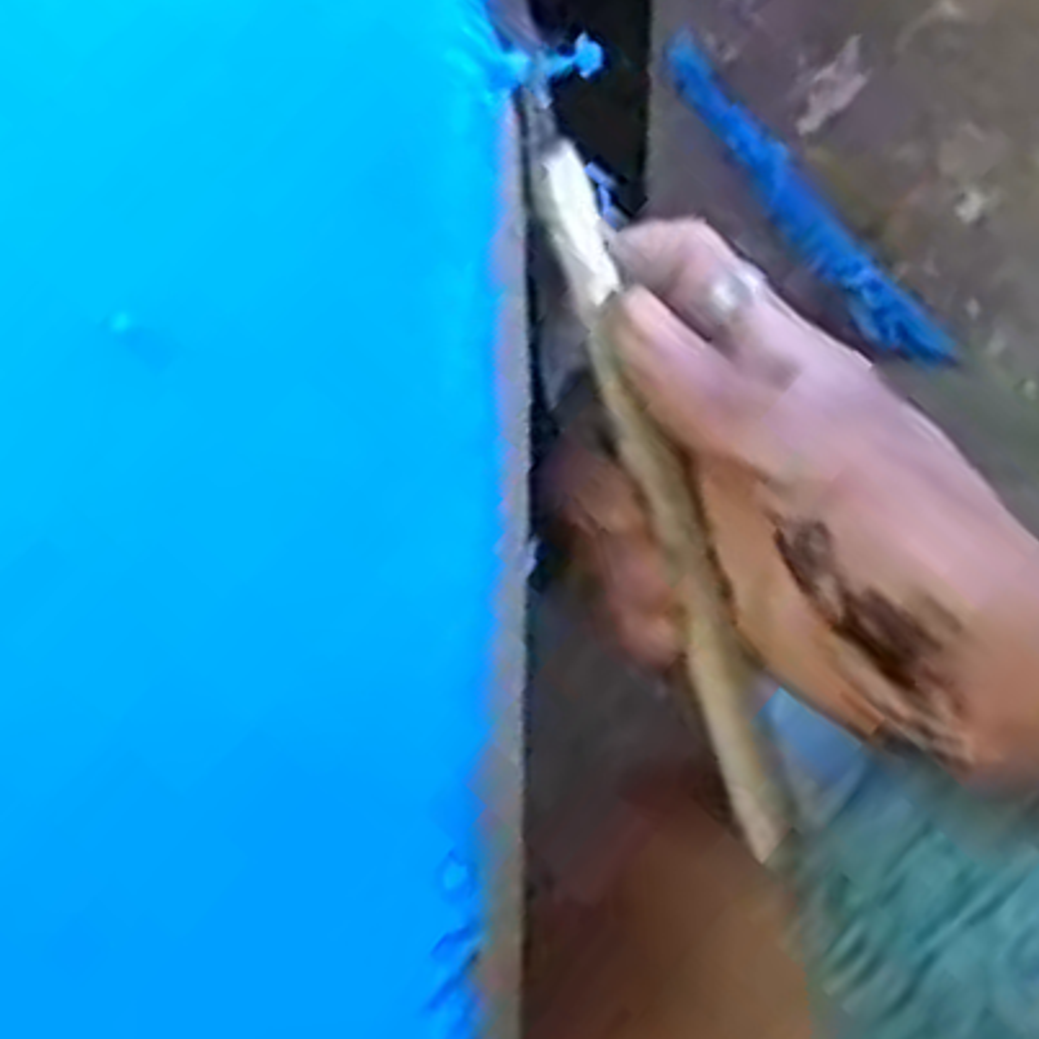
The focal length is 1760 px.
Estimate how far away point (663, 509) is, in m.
0.37
